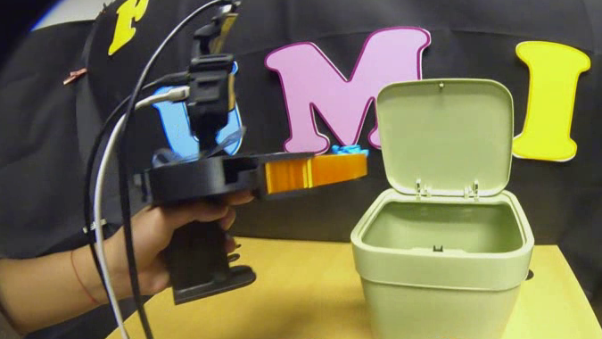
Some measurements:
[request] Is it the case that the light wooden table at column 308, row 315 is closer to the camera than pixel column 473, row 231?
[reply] No.
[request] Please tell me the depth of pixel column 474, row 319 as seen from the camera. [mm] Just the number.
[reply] 210
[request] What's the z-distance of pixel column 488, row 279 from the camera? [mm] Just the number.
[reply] 196
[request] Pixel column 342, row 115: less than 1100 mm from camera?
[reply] Yes.
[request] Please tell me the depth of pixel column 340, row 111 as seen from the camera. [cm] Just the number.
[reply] 57.2
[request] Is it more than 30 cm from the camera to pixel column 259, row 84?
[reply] Yes.
